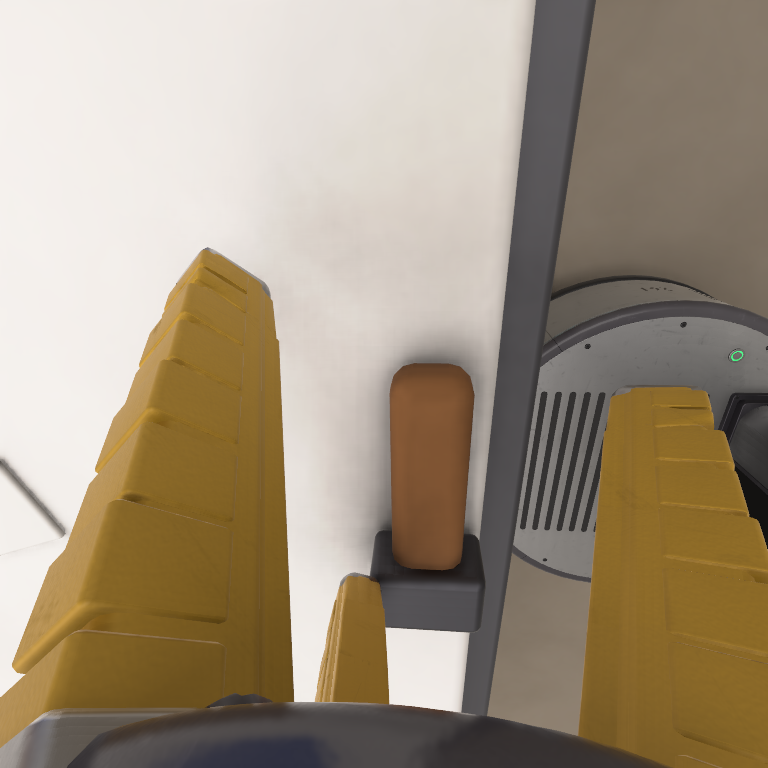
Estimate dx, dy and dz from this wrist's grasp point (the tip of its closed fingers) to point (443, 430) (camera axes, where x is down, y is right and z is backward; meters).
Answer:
(-0.004, 0.011, -0.003)

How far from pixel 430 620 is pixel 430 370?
102 millimetres

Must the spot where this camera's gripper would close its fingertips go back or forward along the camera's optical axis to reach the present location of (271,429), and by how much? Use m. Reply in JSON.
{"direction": "back", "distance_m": 0.058}

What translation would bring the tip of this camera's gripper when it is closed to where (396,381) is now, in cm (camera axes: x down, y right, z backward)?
(-2.0, -0.4, -0.4)

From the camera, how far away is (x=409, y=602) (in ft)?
0.540

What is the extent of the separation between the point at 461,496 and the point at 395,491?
24mm

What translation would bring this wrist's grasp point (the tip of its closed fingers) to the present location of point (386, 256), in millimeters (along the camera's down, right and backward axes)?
(-60, -7, -2)

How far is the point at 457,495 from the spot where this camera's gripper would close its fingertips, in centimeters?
3.1

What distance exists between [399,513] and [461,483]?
0.085 ft

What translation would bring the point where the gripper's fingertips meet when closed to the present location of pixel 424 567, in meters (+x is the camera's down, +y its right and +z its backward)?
(0.052, 0.007, -0.030)

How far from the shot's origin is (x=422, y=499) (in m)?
0.150

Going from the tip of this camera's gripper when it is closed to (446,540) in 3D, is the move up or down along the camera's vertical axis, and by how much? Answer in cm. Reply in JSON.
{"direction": "down", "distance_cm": 3.9}

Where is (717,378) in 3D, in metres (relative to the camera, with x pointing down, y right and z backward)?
(-0.008, 0.500, -0.637)

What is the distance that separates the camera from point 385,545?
0.176 metres

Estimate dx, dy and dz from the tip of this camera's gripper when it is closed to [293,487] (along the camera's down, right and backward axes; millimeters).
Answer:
(25, -47, -46)

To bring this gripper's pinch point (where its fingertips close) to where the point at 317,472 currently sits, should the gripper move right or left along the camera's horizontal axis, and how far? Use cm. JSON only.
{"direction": "left", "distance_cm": 3.6}

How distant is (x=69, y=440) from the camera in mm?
178

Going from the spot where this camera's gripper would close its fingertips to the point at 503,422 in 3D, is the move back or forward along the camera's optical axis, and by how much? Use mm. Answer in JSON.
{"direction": "forward", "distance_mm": 82}

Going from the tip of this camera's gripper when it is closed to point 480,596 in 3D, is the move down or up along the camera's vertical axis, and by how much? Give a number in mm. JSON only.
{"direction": "down", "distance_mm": 62}

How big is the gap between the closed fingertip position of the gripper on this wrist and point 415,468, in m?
0.014
